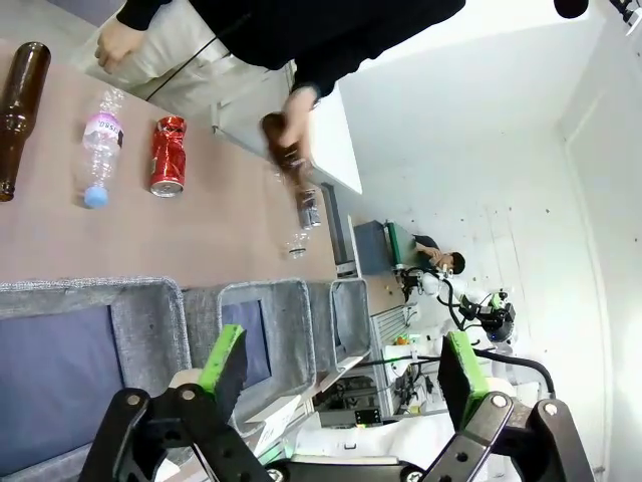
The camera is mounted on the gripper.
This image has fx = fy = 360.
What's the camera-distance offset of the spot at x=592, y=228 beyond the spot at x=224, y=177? 1826 millimeters
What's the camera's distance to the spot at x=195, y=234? 601 millimeters
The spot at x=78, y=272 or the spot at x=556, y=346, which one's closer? The spot at x=78, y=272
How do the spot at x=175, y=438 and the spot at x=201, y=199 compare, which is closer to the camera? The spot at x=175, y=438
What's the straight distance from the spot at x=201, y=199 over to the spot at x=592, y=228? 3197 millimeters
